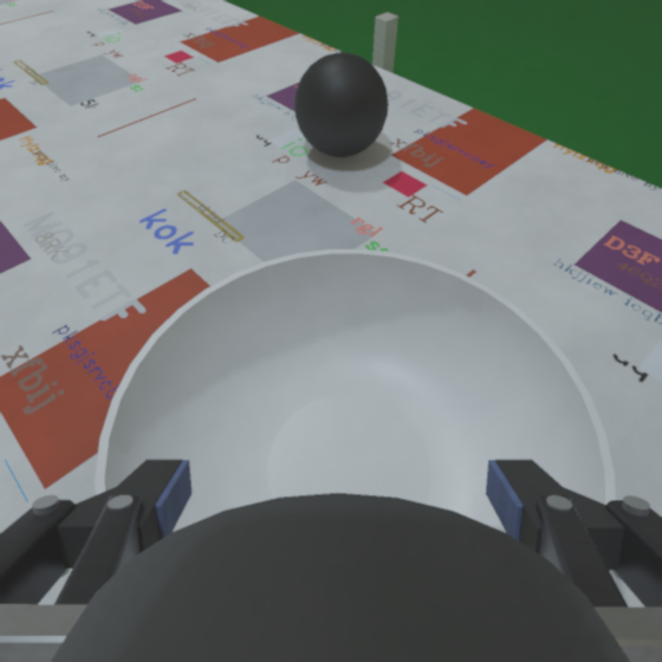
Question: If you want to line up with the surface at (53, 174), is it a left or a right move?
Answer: Left, I think.

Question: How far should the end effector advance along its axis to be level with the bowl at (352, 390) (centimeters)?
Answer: About 10.4 centimeters along the axis.

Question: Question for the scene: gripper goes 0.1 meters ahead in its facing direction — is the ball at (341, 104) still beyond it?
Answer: Yes

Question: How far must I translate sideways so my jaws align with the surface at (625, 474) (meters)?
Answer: 0.124 meters right to line up with the surface at (625, 474).

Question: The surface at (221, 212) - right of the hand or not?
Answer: No

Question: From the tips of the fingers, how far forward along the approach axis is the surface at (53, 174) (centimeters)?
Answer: 24.9 centimeters more.

